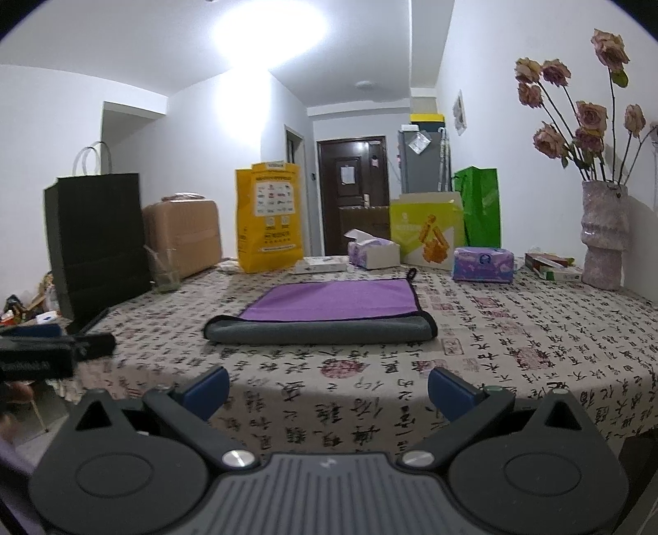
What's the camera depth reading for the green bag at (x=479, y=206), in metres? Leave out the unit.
0.693
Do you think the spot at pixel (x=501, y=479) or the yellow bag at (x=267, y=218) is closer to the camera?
spot at pixel (x=501, y=479)
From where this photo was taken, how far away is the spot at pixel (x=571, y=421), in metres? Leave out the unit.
0.058
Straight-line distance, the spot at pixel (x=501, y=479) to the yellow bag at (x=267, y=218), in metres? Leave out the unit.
0.809
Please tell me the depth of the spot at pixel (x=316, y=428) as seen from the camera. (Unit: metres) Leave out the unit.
0.263
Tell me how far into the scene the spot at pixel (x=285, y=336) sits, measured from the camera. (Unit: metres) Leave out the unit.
0.363
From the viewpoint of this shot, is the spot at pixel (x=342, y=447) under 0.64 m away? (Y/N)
Y.
